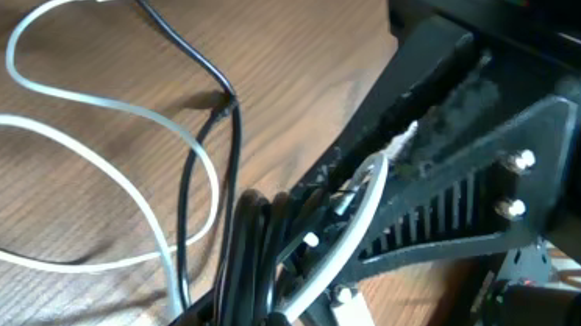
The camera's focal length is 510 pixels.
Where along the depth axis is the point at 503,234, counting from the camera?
157 mm or so.

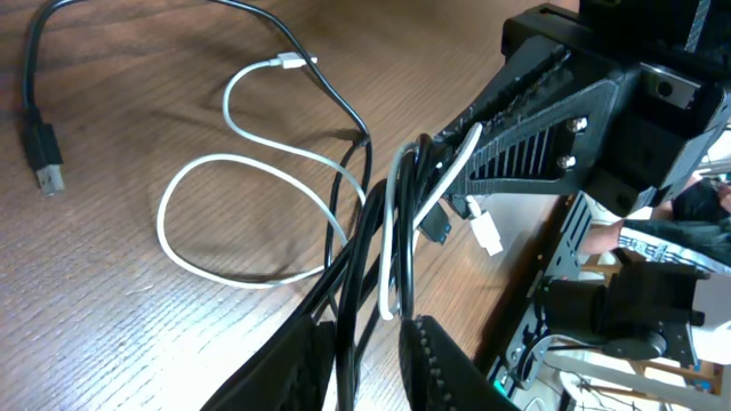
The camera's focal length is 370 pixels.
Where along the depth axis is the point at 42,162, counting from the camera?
175 mm or so.

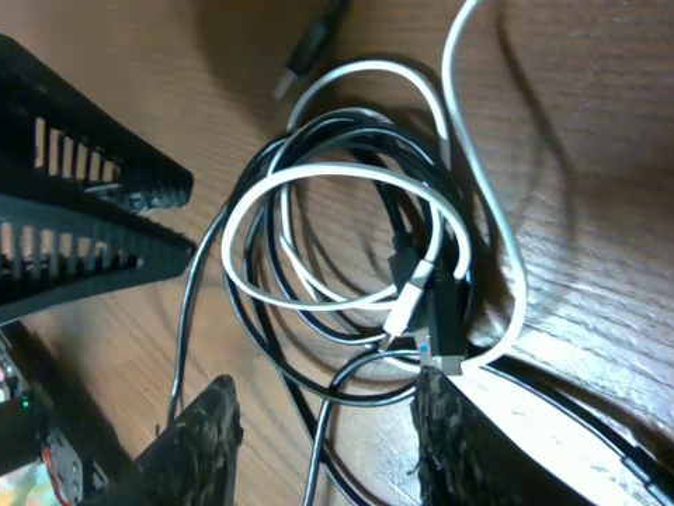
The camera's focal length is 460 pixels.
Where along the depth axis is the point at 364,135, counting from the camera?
157 mm or so.

